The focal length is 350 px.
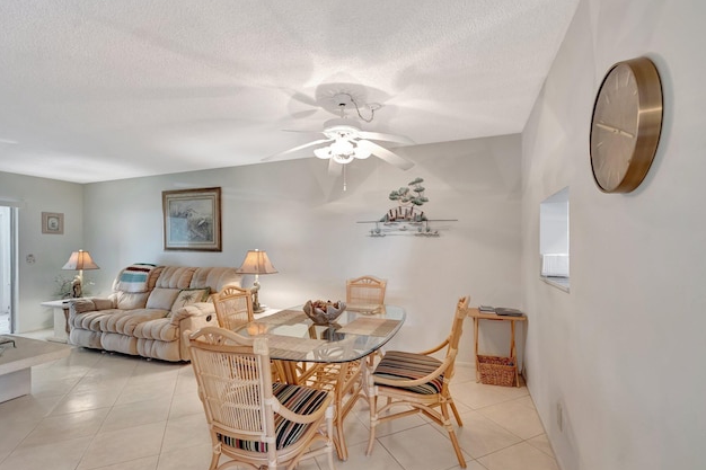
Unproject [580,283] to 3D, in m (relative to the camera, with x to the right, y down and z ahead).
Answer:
(1.08, 0.23, 1.66)

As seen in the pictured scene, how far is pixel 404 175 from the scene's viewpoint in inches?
158

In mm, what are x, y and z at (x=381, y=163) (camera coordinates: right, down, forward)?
(338, -837, 4102)

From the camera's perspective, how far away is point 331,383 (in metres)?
2.77

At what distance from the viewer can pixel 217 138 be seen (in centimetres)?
365

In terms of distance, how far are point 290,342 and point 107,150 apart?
358cm

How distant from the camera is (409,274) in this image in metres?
3.97

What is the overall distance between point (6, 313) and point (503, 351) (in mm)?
8336

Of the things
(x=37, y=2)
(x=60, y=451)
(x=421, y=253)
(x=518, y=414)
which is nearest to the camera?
(x=37, y=2)

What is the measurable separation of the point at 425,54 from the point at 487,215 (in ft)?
6.90

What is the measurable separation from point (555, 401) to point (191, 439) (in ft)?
8.02

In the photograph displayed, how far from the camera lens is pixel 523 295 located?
11.4ft

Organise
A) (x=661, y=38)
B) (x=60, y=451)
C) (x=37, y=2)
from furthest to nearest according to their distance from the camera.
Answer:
(x=60, y=451)
(x=37, y=2)
(x=661, y=38)

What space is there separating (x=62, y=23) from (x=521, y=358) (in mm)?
4336

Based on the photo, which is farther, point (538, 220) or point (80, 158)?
point (80, 158)

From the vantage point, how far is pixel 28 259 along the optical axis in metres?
5.37

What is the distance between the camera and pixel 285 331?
2391 millimetres

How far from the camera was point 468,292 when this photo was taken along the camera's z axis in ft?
12.3

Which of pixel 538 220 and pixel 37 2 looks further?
pixel 538 220

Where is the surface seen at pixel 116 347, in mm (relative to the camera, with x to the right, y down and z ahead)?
(-2827, 1350, 4118)

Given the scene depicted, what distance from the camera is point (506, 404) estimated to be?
9.61 ft

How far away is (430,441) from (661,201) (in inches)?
82.4
